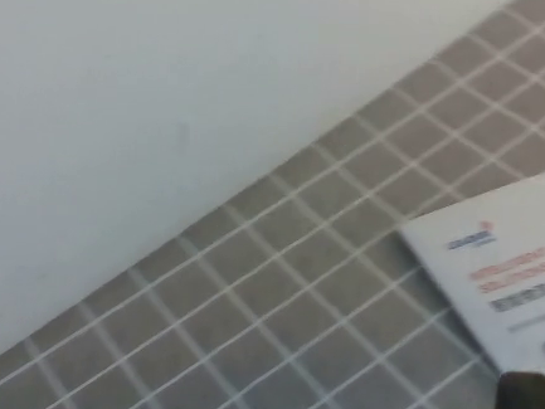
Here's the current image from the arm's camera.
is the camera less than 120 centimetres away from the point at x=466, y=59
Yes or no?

Yes

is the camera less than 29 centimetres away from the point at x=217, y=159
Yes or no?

No

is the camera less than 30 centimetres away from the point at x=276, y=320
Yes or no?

No

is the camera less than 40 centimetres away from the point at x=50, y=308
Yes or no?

No

